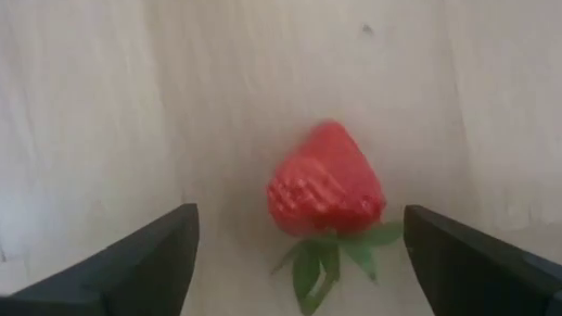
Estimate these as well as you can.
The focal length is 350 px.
Cam-frame end effector up/down to face the red strawberry: up
